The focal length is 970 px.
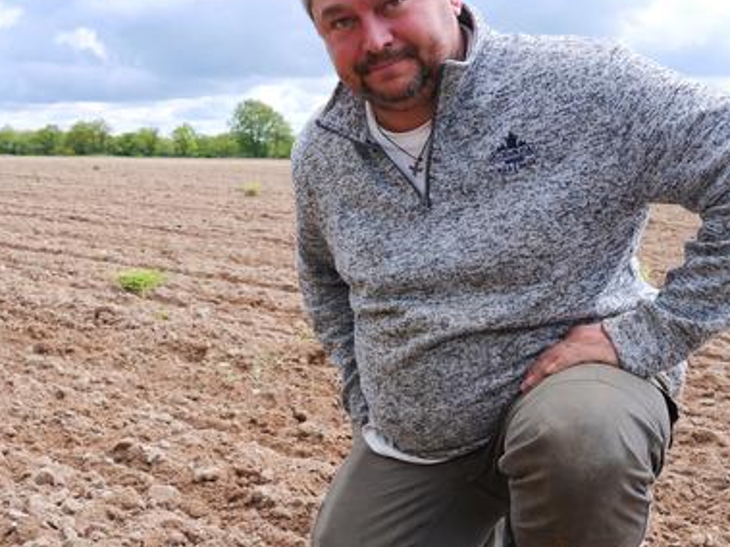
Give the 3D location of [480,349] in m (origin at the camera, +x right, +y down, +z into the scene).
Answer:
(0.29, 0.19, 2.48)

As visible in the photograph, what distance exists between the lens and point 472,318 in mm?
2458

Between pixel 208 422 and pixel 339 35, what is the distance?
2.13 metres

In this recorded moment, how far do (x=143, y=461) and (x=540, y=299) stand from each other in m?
1.91

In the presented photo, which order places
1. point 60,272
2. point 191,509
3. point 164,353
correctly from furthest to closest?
point 60,272
point 164,353
point 191,509

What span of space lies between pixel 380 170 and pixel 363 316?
0.40m

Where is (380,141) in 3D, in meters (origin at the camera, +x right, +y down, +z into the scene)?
(0.03, -0.34, 2.60)

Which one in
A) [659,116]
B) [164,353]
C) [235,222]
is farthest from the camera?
[235,222]

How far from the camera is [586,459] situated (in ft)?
7.32

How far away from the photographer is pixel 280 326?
581 cm

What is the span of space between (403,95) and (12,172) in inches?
1013

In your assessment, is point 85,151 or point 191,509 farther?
point 85,151

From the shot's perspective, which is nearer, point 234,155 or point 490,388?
point 490,388

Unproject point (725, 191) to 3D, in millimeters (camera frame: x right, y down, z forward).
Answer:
(810, -180, 2352)

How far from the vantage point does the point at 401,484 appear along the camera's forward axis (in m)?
2.67

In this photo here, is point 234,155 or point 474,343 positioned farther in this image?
point 234,155

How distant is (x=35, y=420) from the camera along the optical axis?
407 centimetres

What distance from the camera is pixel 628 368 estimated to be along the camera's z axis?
94.8 inches

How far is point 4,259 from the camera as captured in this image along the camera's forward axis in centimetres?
793

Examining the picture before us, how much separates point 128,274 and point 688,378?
3.72m

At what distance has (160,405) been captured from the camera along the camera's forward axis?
14.2 feet

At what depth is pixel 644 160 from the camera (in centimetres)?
242

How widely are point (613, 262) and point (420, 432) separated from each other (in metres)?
0.65
